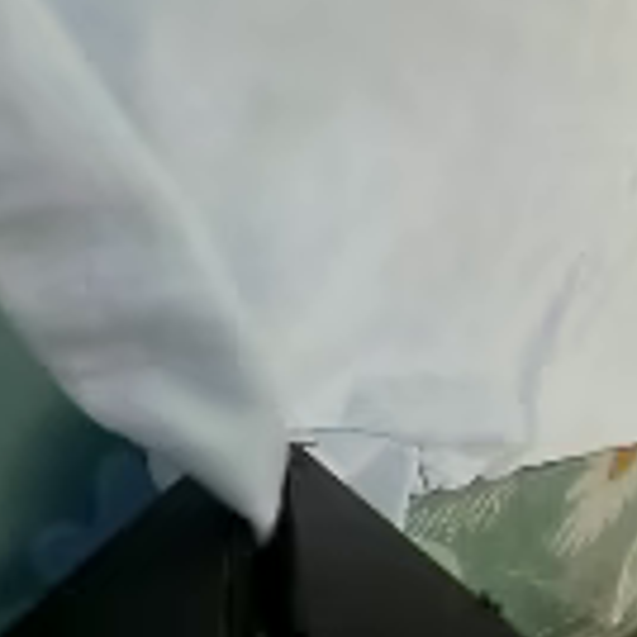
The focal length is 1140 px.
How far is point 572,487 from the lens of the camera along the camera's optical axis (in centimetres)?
47.7

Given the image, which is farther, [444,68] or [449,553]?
[449,553]

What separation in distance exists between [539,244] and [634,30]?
0.063 metres

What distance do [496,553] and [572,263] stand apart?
145 mm

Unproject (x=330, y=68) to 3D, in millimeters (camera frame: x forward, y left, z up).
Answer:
(217, -2, 47)

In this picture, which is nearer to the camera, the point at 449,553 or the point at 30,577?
the point at 30,577

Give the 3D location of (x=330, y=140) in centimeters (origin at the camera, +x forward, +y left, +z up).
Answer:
(22.8, -0.2, 3.6)

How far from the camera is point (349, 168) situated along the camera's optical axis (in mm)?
237

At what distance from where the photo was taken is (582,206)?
33.5cm

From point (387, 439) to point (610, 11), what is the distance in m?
0.124

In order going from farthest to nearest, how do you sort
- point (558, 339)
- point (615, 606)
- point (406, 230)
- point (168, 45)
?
point (615, 606), point (558, 339), point (406, 230), point (168, 45)

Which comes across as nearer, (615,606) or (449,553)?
(449,553)

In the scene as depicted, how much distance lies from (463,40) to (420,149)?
25 mm

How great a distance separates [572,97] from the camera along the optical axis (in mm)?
296

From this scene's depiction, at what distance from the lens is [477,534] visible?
41.8cm

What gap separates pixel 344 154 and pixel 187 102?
0.050 m

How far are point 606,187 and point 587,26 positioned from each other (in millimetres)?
70

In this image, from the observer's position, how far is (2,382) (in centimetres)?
19.0

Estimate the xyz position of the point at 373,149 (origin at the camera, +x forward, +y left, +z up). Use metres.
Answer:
(0.241, -0.011, 0.036)

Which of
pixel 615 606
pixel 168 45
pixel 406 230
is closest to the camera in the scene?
pixel 168 45

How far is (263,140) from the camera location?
0.696ft

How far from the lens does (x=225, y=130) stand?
203 millimetres

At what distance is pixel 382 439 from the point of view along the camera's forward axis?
0.306 metres
